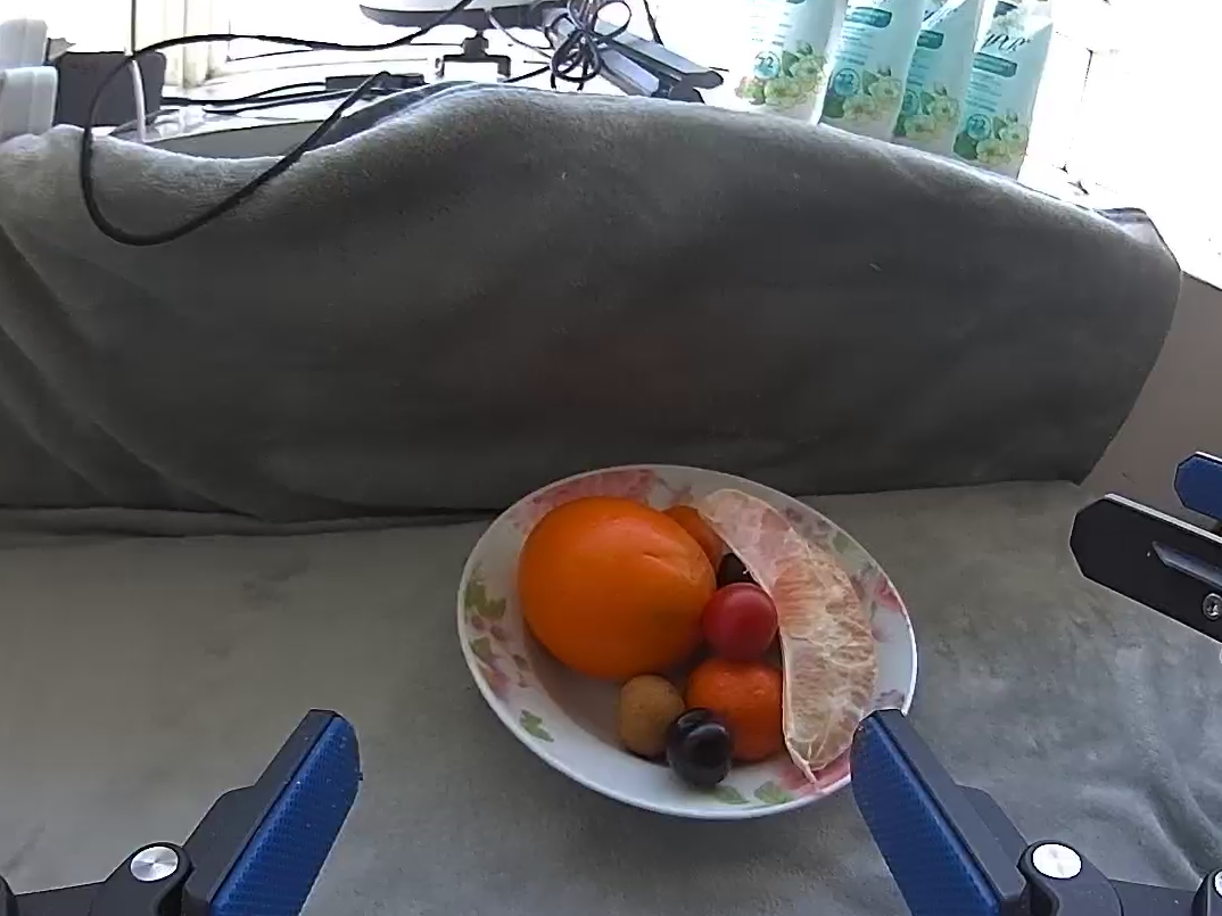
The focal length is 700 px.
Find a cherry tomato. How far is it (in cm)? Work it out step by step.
Pixel: (741, 621)
Edge pixels: (739, 583), (739, 662)
Apparent size = 662 - 583 = 79 px
True size ≈ 2.6 cm
Depth = focal length × true size / apparent size = 700 × 2.6 / 79 = 23.0 cm
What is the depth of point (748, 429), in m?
0.35
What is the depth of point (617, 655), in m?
0.23
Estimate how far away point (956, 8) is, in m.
0.36
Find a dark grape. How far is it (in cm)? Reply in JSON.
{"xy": [699, 747], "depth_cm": 20.3}
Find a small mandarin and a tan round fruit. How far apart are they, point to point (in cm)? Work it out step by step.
Small mandarin: at (733, 690), depth ≈ 22.4 cm
Tan round fruit: at (647, 712), depth ≈ 22.2 cm
Offset in the image plane ≈ 2.9 cm
Depth offset = 22.4 - 22.2 = 0.2 cm
Distance = √(offset in the image plane² + depth offset²) = √(2.9² + 0.2²) = 2.9 cm
